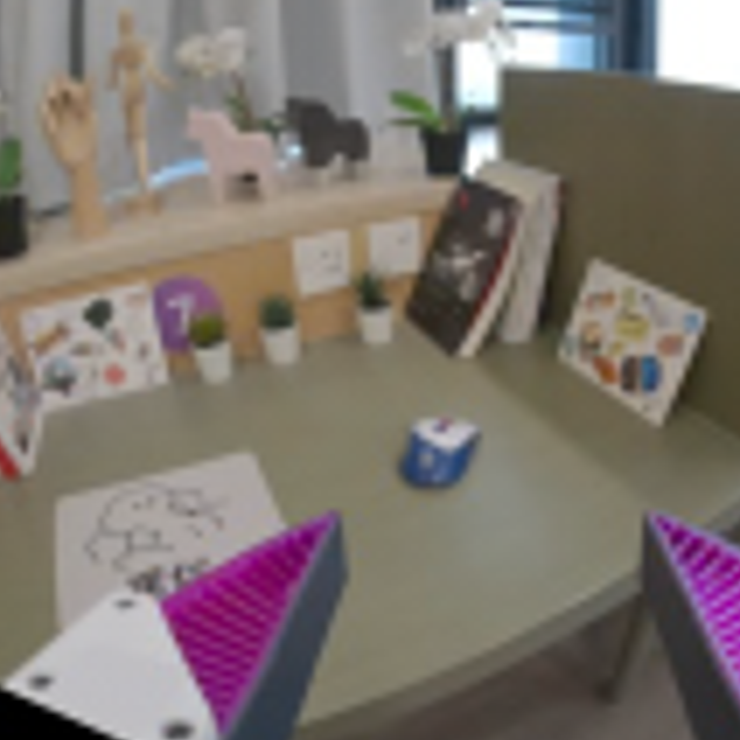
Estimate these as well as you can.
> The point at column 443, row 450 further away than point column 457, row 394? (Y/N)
N.
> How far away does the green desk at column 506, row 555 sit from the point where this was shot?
Approx. 543 mm.
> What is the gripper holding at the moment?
The gripper is open and isn't holding anything.
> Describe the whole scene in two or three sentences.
A desk holds a blue and white computer mouse, a sheet with a black line drawing, three small potted plants, leaning books and some cards with colourful pictures. Behind it, a ledge carries a wooden hand, a wooden mannequin, a pink and a black animal figure, and potted white flowers. Gripper fingers with magenta ridged inner faces reach in from the bottom of the view.
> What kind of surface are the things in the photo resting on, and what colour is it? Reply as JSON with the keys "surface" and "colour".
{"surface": "desk", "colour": "green"}
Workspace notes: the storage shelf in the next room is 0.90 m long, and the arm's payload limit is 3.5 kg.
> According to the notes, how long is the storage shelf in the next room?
0.90 m
